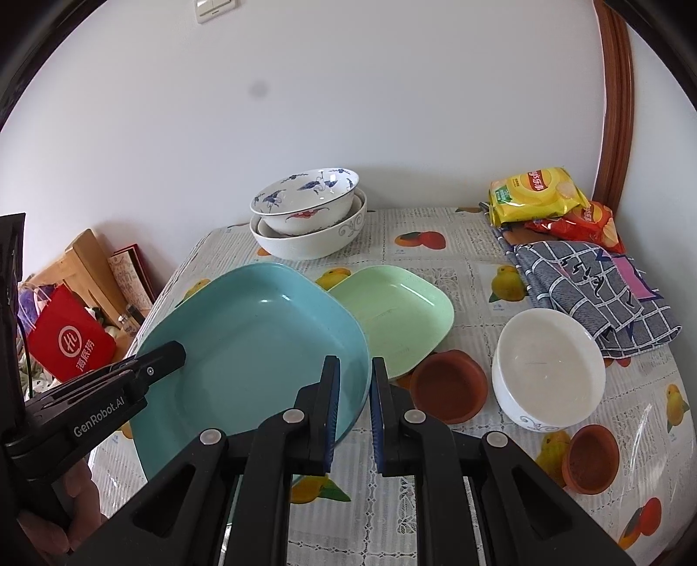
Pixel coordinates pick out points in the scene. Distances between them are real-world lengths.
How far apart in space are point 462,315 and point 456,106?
0.384m

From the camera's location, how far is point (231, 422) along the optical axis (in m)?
0.135

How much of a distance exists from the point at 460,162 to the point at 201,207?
0.582m

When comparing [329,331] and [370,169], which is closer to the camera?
[329,331]

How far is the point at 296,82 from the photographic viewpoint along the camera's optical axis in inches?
14.35

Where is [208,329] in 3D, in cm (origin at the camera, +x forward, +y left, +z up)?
(17.2, 10.5, -2.3)

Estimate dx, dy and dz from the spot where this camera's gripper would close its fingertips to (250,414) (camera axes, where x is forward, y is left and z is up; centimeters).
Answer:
(0.8, 6.1, -3.2)

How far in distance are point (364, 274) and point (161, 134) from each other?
1.879 ft

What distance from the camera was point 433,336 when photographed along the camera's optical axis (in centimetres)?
29.2

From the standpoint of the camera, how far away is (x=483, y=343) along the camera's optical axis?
0.277 meters

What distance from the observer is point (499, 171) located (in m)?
0.449

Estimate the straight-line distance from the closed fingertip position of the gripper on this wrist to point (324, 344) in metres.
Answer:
0.030

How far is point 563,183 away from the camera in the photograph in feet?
1.035

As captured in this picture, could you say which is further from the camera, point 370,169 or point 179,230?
point 179,230

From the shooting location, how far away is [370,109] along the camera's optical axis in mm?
399

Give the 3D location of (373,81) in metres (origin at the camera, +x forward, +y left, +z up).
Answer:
(0.361, -0.034, 0.382)

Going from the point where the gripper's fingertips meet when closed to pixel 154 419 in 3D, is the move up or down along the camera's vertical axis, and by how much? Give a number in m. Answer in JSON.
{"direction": "down", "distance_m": 0.040}

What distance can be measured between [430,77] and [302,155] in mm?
288

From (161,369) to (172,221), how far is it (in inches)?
23.94

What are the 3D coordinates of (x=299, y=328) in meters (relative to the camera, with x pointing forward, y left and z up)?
(0.164, 0.034, -0.020)

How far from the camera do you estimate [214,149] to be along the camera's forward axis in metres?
0.451

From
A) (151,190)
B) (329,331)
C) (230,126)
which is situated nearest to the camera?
(329,331)

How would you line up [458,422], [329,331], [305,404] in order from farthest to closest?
[458,422] > [329,331] > [305,404]

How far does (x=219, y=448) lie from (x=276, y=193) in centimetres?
46.9

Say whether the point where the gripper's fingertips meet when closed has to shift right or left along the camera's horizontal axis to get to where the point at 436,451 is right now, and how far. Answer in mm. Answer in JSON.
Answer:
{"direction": "right", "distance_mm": 21}

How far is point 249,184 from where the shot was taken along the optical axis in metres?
0.507

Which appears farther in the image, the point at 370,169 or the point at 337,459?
the point at 370,169
